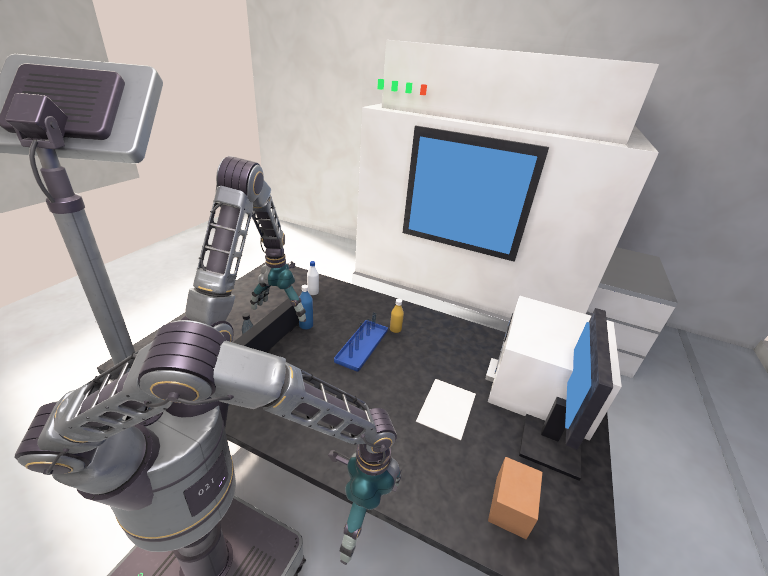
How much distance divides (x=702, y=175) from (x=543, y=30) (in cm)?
178.4

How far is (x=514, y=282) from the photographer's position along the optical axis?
2.743 metres

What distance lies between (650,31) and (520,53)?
1.539m

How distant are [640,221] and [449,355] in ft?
8.796

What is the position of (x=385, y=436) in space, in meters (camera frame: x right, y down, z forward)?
(0.003, 0.323, 0.826)

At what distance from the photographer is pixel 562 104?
2212 mm

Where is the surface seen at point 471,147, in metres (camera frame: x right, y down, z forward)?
(0.554, -0.890, 2.406)

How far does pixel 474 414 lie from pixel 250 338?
1080 millimetres

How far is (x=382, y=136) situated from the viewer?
2.641m

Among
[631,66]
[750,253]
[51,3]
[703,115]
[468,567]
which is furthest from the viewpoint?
[51,3]

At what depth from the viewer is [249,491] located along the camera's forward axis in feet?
6.943

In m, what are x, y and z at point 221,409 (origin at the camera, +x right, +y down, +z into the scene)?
(-0.500, 0.374, 1.169)

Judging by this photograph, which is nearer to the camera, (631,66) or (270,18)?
(631,66)

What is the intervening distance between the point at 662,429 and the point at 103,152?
3.457 metres

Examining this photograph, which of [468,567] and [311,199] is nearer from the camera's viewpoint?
[468,567]

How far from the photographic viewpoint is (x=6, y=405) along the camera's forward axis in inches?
96.58

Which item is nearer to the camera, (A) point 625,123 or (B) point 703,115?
(A) point 625,123

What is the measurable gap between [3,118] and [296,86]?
4052 mm

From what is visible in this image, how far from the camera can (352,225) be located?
15.805 ft

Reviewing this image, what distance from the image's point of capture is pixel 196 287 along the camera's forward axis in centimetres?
107.5

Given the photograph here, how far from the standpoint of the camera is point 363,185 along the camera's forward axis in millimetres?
2880

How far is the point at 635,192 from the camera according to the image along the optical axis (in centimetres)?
218.2

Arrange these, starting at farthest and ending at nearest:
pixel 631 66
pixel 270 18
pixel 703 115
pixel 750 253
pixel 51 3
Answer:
pixel 51 3
pixel 270 18
pixel 750 253
pixel 703 115
pixel 631 66
